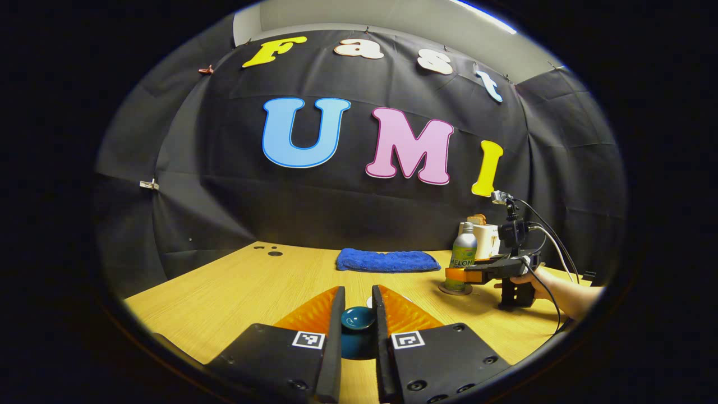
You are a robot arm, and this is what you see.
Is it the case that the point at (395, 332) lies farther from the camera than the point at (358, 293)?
no
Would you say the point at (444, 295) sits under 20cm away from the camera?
no
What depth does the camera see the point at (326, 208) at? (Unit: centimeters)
~71.3cm
